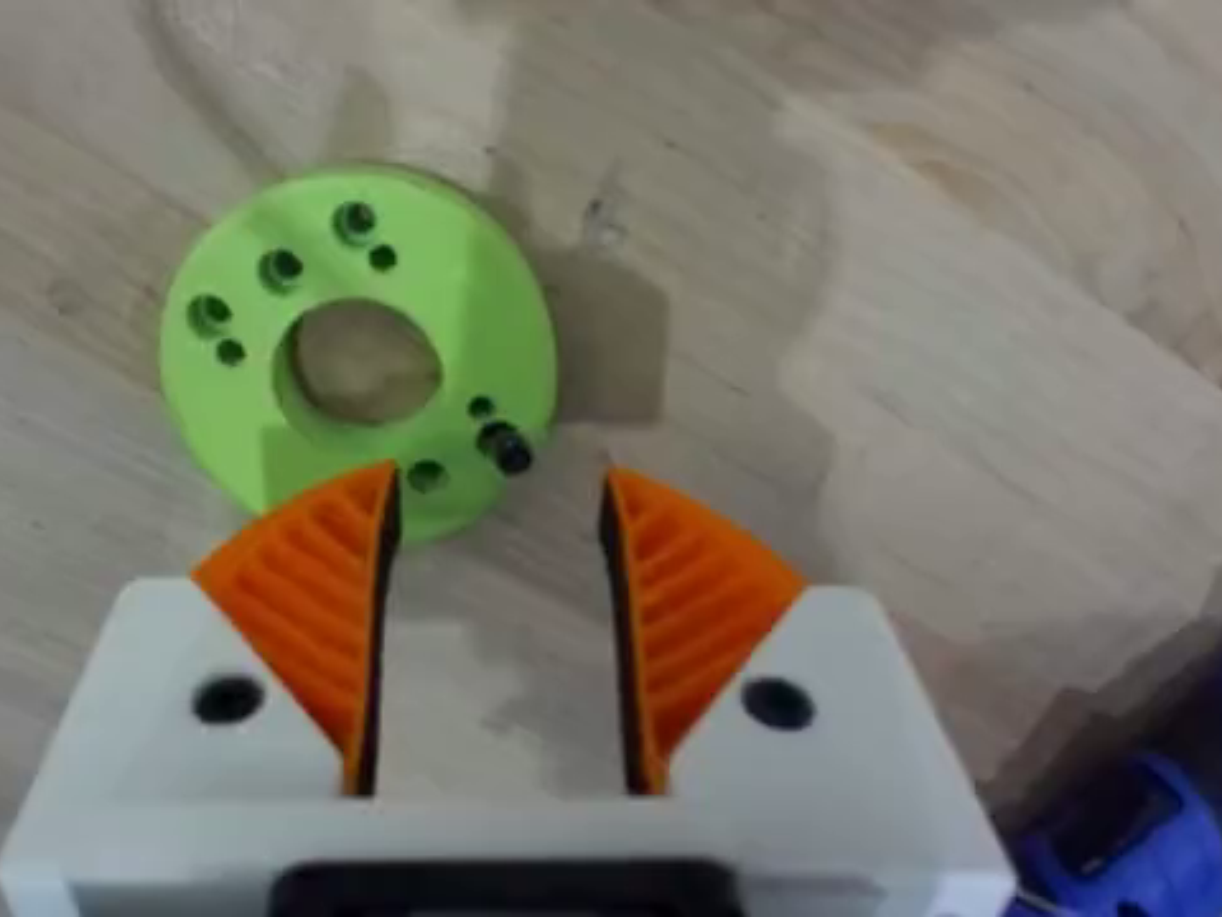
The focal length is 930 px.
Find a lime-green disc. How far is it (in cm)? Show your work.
Location: (350, 233)
Edges: (167, 309), (555, 384)
Span in pixels = √((555 - 167)² + (384 - 309)²) = 395 px
Actual span ≈ 8.8 cm
Depth = focal length × actual span / span in pixels = 930 × 8.8 / 395 = 20.7 cm
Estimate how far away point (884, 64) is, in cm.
20.8
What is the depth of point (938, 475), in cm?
24.0
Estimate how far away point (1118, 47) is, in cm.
20.4
